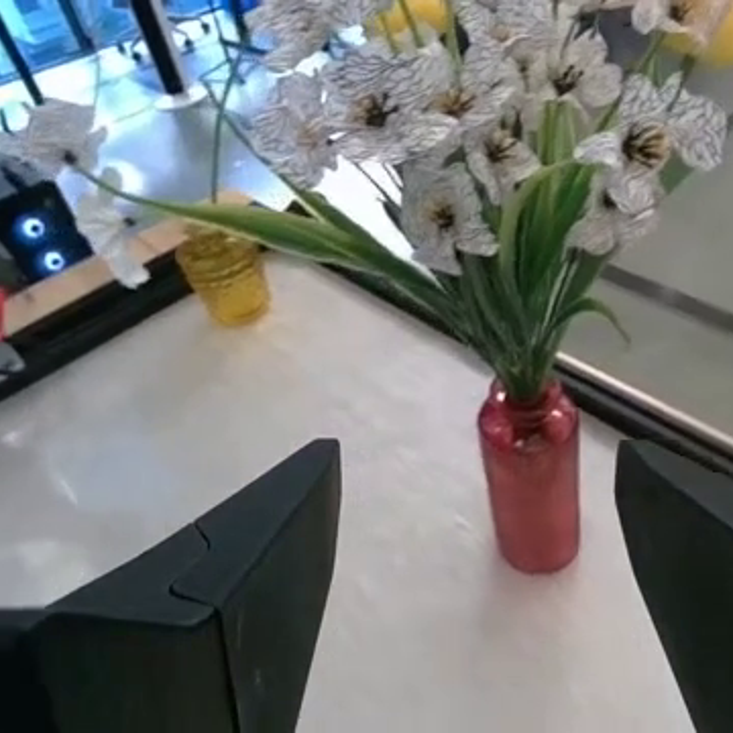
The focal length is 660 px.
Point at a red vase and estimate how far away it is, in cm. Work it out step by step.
Location: (530, 479)
Opposite edges: (485, 476), (579, 476)
Size in the image = 579 − 485 = 94 px
Actual size ≈ 5.0 cm
Depth = focal length × actual size ÷ size in the image = 660 × 5.0 ÷ 94 = 35.1 cm
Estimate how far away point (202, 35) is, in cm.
458.2
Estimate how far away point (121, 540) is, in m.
0.461
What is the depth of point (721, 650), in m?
0.078
